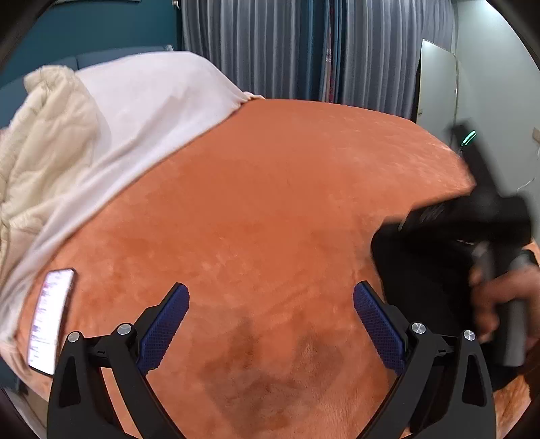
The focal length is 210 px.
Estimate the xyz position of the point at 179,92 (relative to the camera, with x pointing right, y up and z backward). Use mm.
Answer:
(-300, 441, -531)

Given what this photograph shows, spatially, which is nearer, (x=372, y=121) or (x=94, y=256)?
(x=94, y=256)

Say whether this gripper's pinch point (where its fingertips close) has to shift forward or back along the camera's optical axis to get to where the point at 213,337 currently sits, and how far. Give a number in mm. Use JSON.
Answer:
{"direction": "forward", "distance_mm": 29}

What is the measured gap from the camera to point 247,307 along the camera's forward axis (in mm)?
187

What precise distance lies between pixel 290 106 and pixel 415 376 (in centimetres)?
125.5

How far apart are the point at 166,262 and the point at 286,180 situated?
246 mm

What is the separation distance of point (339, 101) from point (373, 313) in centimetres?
198.3

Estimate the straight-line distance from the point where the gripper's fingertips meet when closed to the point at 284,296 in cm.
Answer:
7.5

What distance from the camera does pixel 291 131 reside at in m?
0.624

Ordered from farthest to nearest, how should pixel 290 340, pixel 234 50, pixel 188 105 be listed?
1. pixel 234 50
2. pixel 188 105
3. pixel 290 340

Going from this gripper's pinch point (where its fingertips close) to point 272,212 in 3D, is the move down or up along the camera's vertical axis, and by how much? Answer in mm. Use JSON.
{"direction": "up", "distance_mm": 56}

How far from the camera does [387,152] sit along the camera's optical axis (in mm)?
527

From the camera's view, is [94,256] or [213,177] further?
[213,177]

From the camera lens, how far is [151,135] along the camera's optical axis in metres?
0.459

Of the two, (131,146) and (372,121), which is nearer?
(131,146)

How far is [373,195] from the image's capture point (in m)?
0.340

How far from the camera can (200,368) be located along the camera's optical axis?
0.447 feet

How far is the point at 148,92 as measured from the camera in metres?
0.440

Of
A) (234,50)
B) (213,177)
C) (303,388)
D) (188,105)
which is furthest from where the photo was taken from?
(234,50)

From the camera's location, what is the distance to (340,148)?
20.33 inches

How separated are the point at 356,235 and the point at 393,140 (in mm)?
610

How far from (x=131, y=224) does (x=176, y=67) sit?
0.648 m

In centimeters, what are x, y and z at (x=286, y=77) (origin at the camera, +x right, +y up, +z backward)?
(13.9, 134.8, -152.8)

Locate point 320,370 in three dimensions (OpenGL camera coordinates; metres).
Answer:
(0.040, -0.116, -0.137)

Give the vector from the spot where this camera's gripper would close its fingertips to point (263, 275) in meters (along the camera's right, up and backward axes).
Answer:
(-0.008, -0.016, -0.086)

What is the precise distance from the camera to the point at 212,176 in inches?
15.40

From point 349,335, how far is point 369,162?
421 mm
